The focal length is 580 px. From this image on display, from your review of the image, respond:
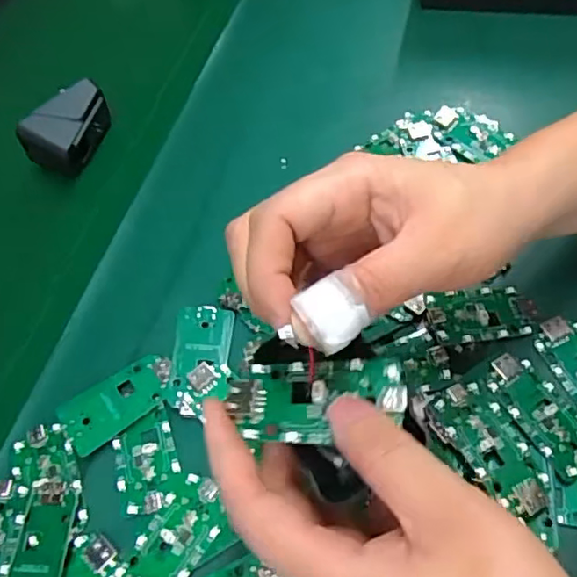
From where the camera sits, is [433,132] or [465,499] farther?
[433,132]

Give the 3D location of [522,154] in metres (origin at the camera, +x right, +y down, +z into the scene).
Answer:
(0.094, -0.054, 0.231)

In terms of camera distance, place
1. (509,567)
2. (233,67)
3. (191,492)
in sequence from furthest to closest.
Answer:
(233,67)
(191,492)
(509,567)

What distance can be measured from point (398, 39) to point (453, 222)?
31.7cm

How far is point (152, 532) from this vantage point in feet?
0.926

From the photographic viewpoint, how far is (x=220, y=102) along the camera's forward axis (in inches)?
16.62

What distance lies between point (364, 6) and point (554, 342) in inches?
12.94

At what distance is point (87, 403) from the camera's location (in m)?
0.318

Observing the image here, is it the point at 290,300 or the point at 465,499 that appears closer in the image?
the point at 465,499

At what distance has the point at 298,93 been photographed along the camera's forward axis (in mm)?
441

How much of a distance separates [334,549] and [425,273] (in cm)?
9.0

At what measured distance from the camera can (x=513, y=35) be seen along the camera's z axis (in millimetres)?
454

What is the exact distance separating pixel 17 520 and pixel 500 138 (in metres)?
0.355

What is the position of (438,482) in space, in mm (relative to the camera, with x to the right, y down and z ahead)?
(44, 57, 171)

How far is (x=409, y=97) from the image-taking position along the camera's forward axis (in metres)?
0.449

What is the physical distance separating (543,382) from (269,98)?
27.7 cm

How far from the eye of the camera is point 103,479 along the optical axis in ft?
0.993

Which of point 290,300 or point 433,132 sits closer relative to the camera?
point 290,300

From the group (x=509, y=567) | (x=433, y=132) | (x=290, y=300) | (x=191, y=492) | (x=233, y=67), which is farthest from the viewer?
(x=233, y=67)

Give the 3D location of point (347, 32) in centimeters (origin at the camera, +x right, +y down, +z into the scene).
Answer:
(4.9, -21.1, 47.0)

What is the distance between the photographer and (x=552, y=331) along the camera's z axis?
31.3 centimetres

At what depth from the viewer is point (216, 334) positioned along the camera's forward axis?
33.6 centimetres

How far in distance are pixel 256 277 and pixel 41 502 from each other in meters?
0.184
